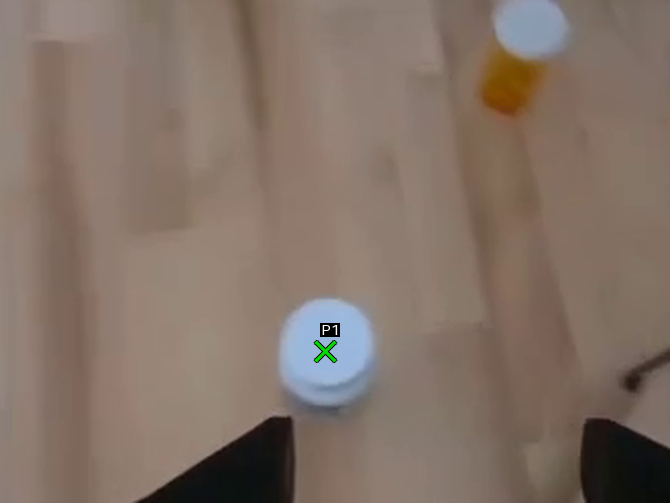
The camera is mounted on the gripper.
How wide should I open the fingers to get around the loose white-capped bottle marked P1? approximately 4.6 centimeters
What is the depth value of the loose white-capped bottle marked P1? approximately 31.4 centimeters
